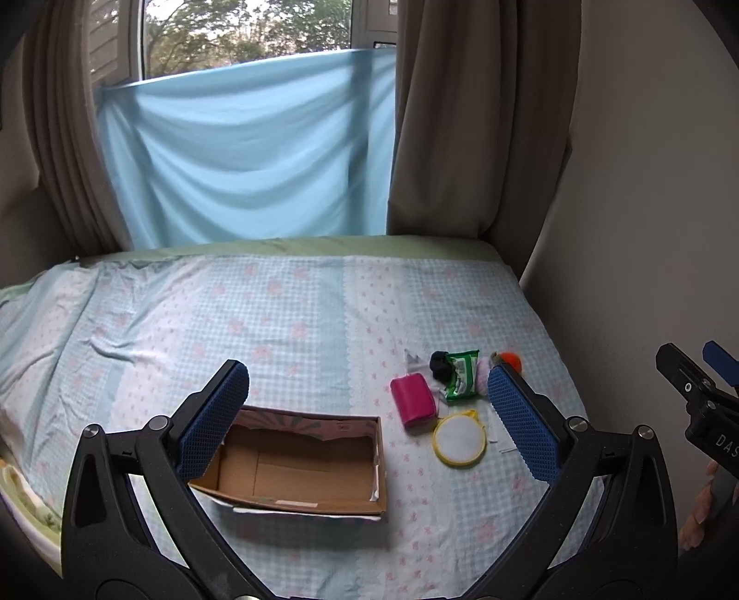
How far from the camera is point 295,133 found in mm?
885

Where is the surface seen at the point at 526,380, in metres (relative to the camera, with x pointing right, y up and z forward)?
(0.369, -0.230, 0.570)

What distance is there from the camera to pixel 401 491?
0.406 metres

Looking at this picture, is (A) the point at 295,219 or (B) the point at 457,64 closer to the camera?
(B) the point at 457,64

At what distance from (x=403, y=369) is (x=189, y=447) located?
22.58 inches

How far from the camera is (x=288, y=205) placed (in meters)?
1.078

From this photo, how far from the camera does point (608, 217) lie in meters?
0.571

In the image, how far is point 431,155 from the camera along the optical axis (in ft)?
2.570

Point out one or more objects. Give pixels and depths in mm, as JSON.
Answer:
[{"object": "bed", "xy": [230, 323], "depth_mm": 666}, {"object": "blue cloth", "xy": [250, 156], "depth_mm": 917}, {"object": "pouch", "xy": [412, 403], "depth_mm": 505}, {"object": "open cardboard box", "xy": [296, 467], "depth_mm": 430}]

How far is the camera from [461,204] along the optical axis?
87.5cm

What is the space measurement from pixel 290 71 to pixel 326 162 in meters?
0.376

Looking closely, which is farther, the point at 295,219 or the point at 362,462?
the point at 295,219

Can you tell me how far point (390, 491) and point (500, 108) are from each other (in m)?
0.980

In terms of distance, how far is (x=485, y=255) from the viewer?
0.912 metres

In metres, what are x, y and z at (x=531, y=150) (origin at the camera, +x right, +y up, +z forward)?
(0.518, 0.424, 0.732)

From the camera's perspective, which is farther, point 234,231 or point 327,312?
point 234,231

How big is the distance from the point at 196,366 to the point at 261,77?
35.83 inches

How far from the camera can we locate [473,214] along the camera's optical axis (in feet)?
2.939
